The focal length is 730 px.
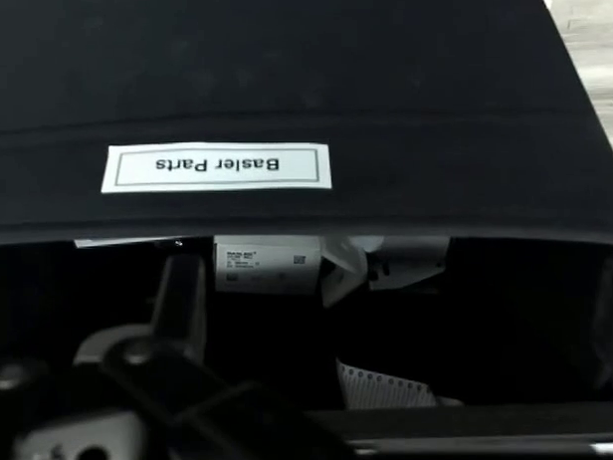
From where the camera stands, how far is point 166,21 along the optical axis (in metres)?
0.37

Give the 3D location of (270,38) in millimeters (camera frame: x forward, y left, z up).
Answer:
(359, 18, 95)

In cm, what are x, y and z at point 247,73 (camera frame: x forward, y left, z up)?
(33.6, 2.8, 7.3)

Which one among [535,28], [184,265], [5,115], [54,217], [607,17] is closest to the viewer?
[184,265]

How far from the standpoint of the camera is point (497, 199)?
280 mm

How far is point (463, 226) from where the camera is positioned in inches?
10.66

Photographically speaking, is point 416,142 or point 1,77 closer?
point 416,142

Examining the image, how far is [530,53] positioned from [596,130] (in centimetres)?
5.8

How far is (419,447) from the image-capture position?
1.084 feet

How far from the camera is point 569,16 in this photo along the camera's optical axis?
66.47 inches

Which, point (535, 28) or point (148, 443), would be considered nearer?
point (148, 443)

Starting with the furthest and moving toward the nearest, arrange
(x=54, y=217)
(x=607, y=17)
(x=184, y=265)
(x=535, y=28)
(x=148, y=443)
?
1. (x=607, y=17)
2. (x=535, y=28)
3. (x=54, y=217)
4. (x=184, y=265)
5. (x=148, y=443)

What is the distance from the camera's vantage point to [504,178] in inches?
11.33

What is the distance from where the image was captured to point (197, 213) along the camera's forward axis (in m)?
0.27

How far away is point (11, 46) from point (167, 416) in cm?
31.7

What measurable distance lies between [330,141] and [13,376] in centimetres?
20.9

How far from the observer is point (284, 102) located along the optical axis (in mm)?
320

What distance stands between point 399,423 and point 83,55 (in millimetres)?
232

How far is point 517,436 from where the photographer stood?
1.080 ft

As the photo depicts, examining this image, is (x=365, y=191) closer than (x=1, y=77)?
Yes

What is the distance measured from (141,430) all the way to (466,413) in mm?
256

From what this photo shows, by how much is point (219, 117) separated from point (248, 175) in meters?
0.04

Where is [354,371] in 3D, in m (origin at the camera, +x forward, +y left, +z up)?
(0.572, -0.037, -0.110)
